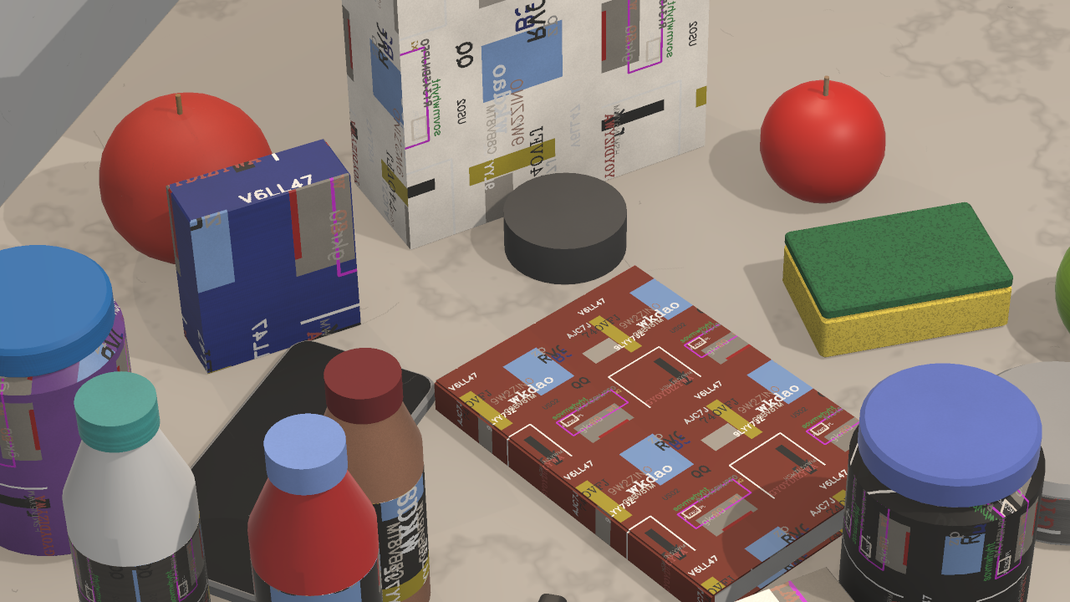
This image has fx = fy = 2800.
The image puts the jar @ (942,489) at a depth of one thousand sixty-three millimetres.
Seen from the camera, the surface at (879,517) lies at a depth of one thousand eighty-five millimetres.
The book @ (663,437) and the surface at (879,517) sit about one hundred forty-one millimetres from each other.
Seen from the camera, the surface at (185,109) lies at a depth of one thousand two hundred eighty-seven millimetres.
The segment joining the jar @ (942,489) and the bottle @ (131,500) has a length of three hundred five millimetres.
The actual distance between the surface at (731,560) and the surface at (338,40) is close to four hundred forty millimetres.
